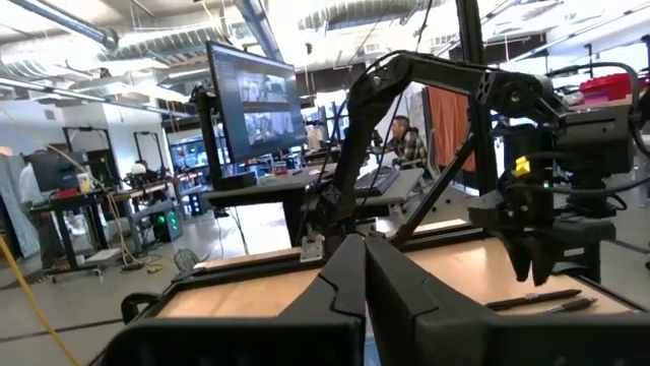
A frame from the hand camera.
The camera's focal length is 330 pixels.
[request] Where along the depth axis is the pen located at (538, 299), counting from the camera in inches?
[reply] 18.6
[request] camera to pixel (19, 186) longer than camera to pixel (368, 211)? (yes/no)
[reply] Yes
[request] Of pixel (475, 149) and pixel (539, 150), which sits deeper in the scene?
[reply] pixel (475, 149)
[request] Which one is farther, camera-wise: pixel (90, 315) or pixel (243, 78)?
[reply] pixel (90, 315)
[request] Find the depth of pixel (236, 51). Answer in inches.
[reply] 49.7
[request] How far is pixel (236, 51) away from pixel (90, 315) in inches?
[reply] 108.4
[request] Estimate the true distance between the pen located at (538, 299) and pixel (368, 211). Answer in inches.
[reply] 25.2
